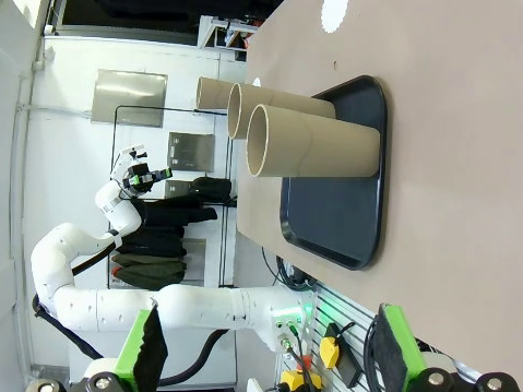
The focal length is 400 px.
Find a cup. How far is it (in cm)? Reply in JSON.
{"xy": [292, 143], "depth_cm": 43.2}
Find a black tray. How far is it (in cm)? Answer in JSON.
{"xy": [330, 214], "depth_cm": 61.5}
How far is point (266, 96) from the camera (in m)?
0.58
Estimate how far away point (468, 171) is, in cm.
34.1
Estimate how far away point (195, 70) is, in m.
4.21
